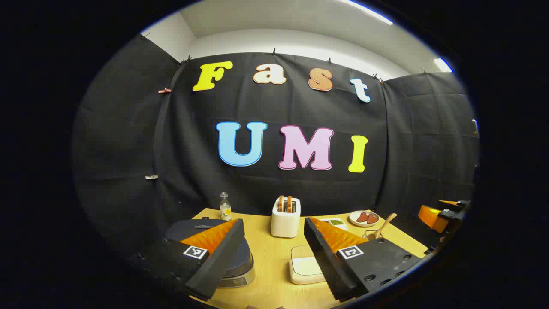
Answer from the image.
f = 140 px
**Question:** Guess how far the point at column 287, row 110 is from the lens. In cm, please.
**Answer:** 80.3 centimetres

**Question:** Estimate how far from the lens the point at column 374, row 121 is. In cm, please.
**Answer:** 82.1 centimetres

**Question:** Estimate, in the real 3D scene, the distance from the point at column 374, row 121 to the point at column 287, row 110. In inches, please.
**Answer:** 26.8 inches

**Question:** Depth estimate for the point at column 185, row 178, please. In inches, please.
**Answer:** 31.6 inches

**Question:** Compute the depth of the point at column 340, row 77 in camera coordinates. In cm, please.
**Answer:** 81.4 centimetres

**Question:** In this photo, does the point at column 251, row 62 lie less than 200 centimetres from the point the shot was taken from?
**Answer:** yep

